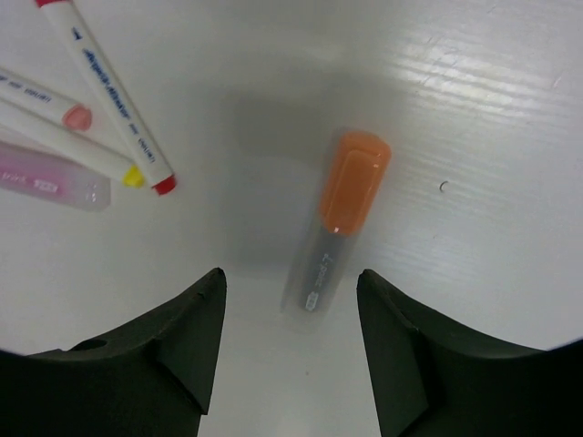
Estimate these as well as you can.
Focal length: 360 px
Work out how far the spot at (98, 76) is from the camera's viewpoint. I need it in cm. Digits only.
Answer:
16.5
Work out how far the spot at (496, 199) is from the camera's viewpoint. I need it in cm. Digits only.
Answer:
16.7
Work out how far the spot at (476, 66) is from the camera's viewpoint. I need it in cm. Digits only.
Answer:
14.3
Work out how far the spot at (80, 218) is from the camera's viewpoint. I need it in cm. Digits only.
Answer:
20.9
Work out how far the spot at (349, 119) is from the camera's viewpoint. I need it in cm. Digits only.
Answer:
16.0
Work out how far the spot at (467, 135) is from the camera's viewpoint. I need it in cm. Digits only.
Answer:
15.6
